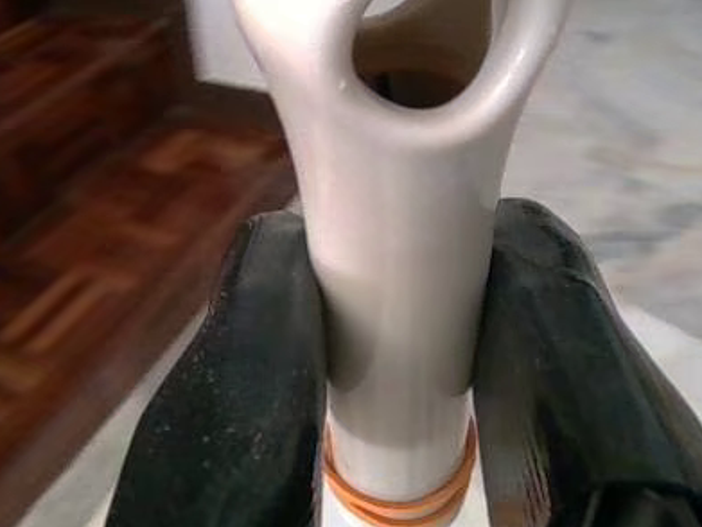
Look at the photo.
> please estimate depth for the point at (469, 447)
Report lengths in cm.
10.9 cm
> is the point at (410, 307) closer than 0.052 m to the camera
no
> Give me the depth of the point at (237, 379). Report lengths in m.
0.064 m
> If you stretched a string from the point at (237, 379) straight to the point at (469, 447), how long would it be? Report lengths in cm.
5.5 cm
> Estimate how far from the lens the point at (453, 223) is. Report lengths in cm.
7.1 cm
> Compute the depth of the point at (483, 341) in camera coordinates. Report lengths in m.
0.083 m
